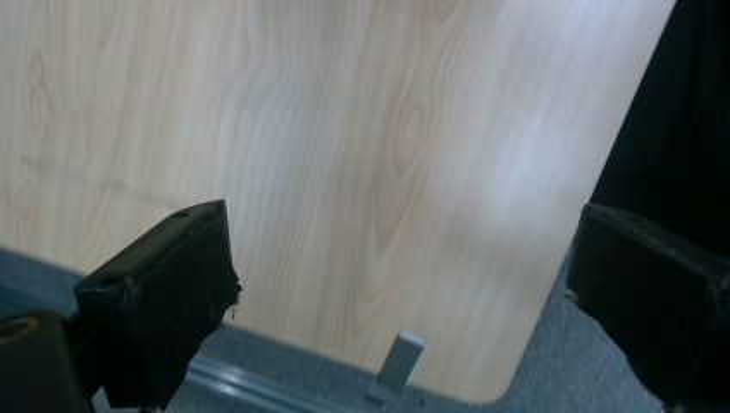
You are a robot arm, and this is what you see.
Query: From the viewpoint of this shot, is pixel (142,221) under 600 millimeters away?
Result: Yes
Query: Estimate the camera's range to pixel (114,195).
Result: About 291 millimeters
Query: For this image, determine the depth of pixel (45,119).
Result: About 286 millimeters
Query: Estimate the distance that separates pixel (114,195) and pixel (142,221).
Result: About 29 millimeters
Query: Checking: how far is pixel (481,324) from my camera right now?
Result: About 269 millimeters
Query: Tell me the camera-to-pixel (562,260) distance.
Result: About 252 millimeters
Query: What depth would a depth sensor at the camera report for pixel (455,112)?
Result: About 242 millimeters
